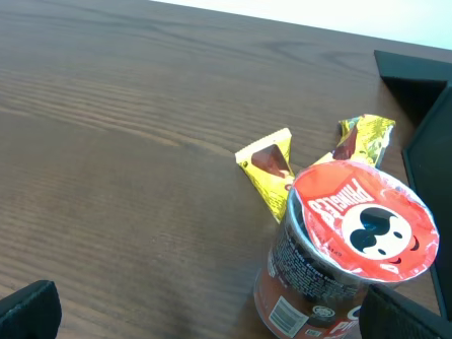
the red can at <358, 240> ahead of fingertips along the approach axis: 49 millimetres
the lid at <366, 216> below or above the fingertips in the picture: above
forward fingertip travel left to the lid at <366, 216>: 61 millimetres
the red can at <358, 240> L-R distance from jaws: right 67 millimetres
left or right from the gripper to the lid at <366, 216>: right
